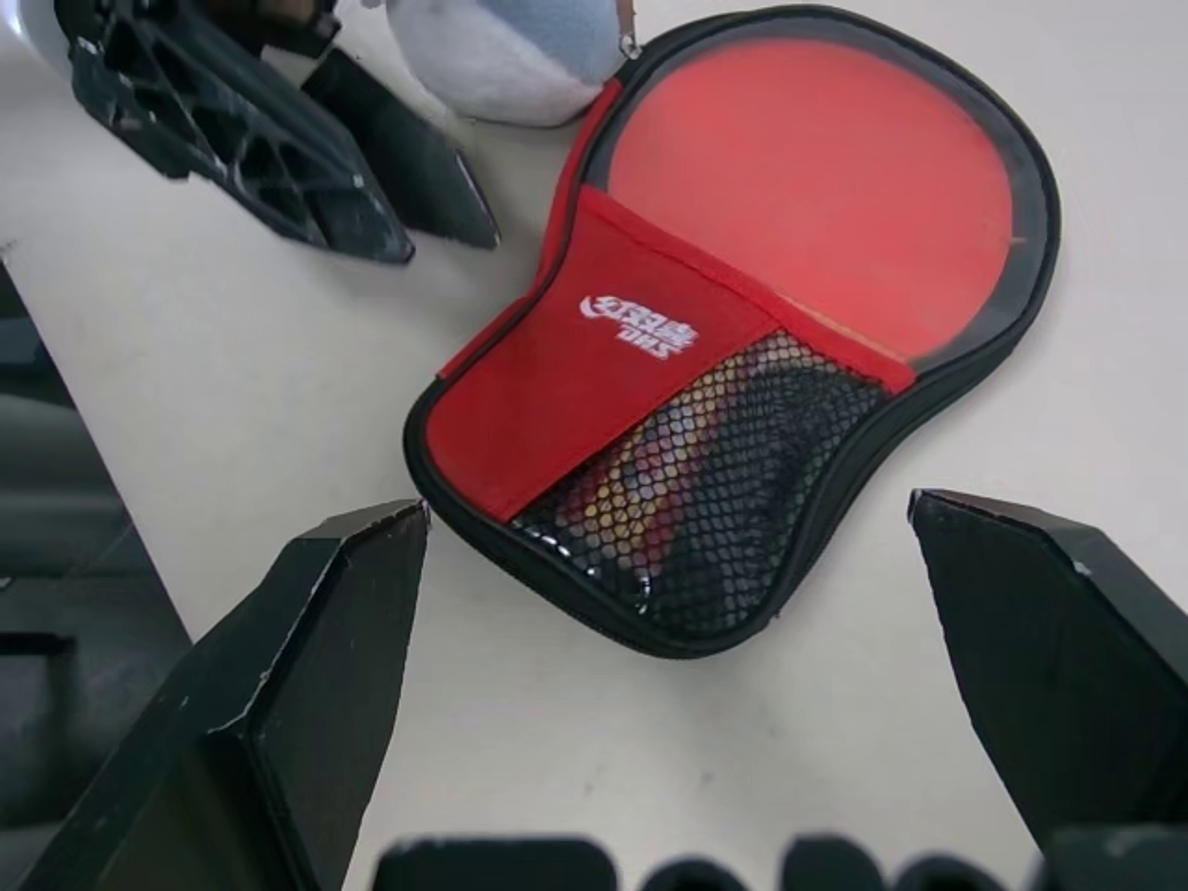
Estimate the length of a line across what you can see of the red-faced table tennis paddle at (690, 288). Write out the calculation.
True size: about 13.0 cm
Edge pixels: (557, 193), (900, 438)
Size in pixels = sqrt((900 - 557)^2 + (438 - 193)^2) = 422 px
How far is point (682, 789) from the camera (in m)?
0.186
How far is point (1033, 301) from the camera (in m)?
0.236
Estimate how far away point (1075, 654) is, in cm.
6.8
